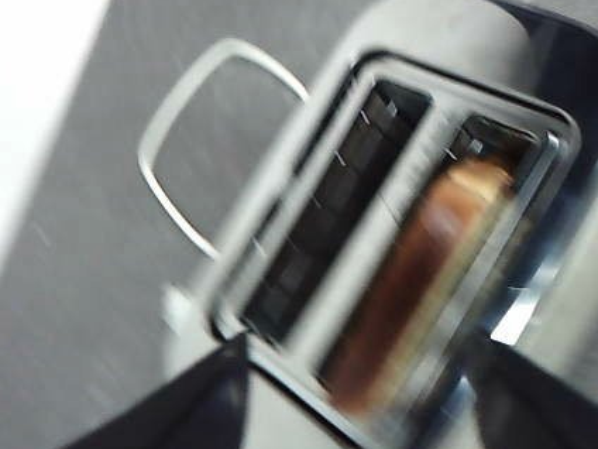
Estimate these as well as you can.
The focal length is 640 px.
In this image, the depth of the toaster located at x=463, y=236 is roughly 25.2 centimeters.
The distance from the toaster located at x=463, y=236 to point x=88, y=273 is 46.2 centimeters.
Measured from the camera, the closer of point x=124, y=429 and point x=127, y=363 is point x=124, y=429.
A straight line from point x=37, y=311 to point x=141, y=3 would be 32.6 centimeters long.
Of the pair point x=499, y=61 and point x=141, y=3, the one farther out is point x=141, y=3.
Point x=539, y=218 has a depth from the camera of 25.0 centimeters.
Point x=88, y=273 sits 62.9 centimeters from the camera.
